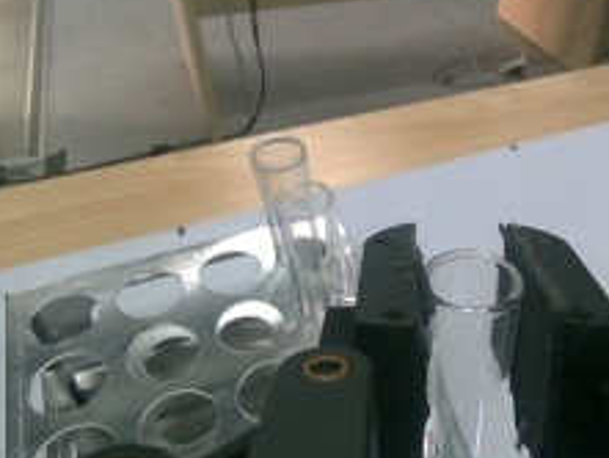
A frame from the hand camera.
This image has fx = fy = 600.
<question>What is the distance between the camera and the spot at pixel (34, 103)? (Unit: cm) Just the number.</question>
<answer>189</answer>
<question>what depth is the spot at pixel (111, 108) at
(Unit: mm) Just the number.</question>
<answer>1846</answer>
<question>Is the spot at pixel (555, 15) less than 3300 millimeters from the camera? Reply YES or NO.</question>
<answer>YES</answer>
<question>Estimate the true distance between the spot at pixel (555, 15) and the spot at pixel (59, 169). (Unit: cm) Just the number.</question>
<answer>152</answer>
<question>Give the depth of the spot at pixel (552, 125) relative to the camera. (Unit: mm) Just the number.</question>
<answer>411</answer>
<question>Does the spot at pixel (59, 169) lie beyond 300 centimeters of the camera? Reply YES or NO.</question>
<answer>NO</answer>
